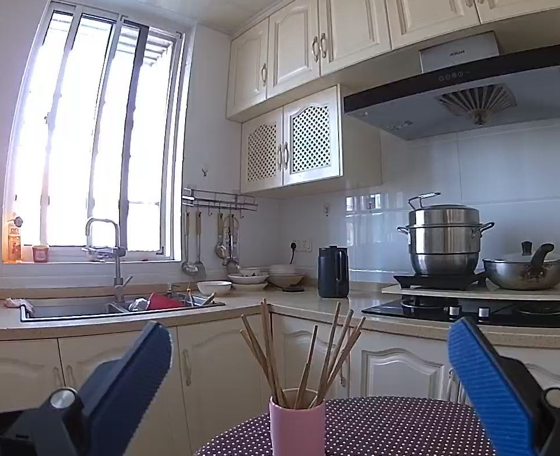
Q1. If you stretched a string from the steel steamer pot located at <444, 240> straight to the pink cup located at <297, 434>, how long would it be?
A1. The real-world distance between the steel steamer pot located at <444, 240> and the pink cup located at <297, 434> is approximately 35.4 in.

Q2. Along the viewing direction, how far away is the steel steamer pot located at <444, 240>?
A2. In this image, the depth of the steel steamer pot located at <444, 240> is roughly 44.0 in.

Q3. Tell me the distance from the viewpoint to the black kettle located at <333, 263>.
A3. The distance between the camera and the black kettle located at <333, 263> comes out to 60.4 in.

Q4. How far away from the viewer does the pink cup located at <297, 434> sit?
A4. From the lens, the pink cup located at <297, 434> is about 17.3 in away.

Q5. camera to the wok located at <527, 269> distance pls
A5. The wok located at <527, 269> lies at roughly 33.0 in from the camera.

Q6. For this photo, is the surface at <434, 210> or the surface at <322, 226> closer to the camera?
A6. In the comparison between the surface at <434, 210> and the surface at <322, 226>, the closer to the camera is the surface at <434, 210>.

